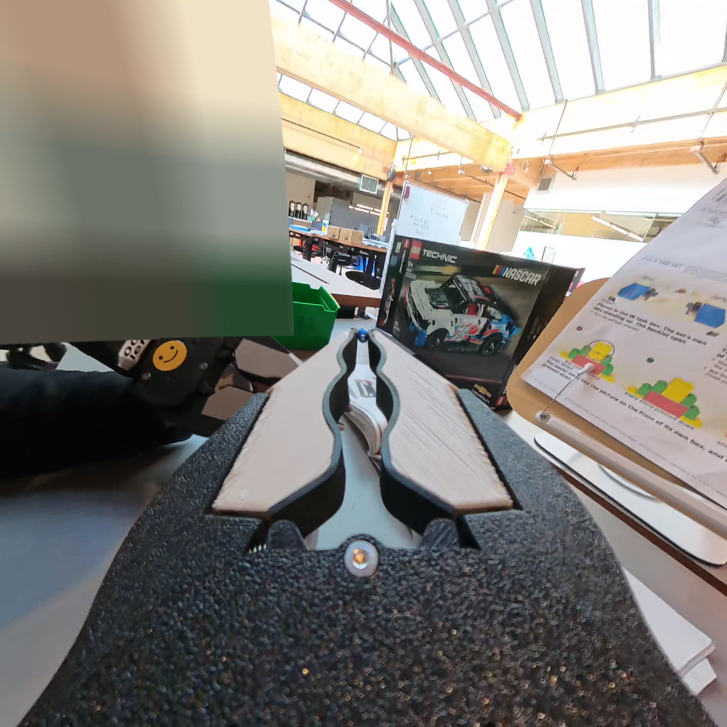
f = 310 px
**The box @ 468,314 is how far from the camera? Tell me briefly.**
61.1 cm from the camera.

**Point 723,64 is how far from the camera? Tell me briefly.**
408.9 cm from the camera.

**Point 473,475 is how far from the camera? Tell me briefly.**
7.1 cm from the camera.

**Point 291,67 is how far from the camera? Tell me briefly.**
424.0 cm from the camera.

